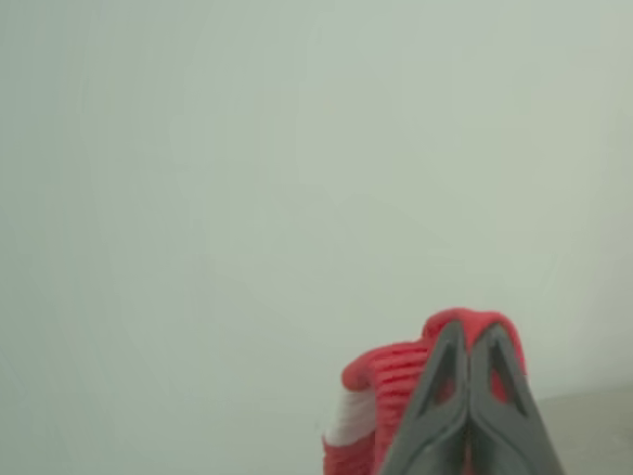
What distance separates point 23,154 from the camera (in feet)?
1.882

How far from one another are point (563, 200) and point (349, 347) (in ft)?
1.358

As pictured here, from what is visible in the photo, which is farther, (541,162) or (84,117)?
(541,162)

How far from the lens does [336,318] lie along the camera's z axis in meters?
0.704

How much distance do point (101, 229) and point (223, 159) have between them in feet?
0.462

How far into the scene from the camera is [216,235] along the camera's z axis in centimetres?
63.9

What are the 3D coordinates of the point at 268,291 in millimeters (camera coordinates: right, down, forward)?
(-55, 66, 669)

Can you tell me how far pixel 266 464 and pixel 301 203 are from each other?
34.7 centimetres

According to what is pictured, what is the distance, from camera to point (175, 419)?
0.656 metres

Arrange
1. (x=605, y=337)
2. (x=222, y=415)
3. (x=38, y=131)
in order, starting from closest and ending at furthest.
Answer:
(x=38, y=131)
(x=222, y=415)
(x=605, y=337)

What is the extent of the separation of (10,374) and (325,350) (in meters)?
0.333

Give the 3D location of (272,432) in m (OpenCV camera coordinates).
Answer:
(-0.059, 0.255, 0.699)

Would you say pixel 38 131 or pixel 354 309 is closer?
pixel 38 131

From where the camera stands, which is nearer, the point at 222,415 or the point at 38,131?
the point at 38,131

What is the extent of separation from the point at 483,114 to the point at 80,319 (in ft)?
1.786

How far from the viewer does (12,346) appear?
23.40 inches

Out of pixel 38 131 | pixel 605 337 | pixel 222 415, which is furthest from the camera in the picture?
pixel 605 337

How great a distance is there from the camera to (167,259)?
0.628 m

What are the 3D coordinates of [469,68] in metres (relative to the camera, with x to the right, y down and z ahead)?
(0.201, -0.224, 0.700)

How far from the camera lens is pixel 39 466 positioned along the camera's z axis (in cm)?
61.7

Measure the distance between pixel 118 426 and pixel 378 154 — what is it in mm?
439

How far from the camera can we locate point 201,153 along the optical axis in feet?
2.038

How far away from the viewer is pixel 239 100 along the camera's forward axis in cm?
62.4
